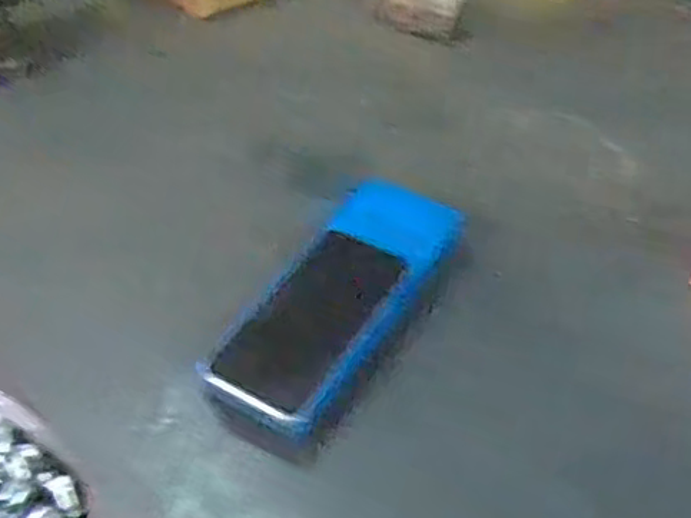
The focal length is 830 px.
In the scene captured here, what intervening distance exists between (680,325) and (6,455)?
0.501m

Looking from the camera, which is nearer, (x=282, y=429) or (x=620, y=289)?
(x=282, y=429)

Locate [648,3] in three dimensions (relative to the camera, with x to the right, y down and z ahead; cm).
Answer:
(36.8, -31.0, 102.0)

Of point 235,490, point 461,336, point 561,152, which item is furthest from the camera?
point 561,152

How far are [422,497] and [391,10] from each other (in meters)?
0.608

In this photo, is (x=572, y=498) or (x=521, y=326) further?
(x=521, y=326)

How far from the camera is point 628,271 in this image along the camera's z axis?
0.671 metres

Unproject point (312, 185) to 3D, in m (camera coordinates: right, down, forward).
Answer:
(-0.032, -0.071, 0.799)

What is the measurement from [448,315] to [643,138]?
0.345 m

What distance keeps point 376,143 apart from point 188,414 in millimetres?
369

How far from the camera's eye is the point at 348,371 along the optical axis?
56.3 centimetres

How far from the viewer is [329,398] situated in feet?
1.796

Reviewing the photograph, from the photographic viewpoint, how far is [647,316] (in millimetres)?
644

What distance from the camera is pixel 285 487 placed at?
51.8cm

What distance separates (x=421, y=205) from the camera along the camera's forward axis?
686mm

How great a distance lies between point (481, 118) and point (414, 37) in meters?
0.141

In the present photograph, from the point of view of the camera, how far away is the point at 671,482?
0.571m

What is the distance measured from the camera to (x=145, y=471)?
0.537m

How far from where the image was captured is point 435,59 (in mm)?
892

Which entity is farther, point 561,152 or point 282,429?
point 561,152

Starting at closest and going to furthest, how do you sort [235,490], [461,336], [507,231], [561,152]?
[235,490], [461,336], [507,231], [561,152]

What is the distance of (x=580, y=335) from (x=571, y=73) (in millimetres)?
358

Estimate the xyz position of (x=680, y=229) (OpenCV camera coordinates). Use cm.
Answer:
(27.8, -2.4, 69.9)
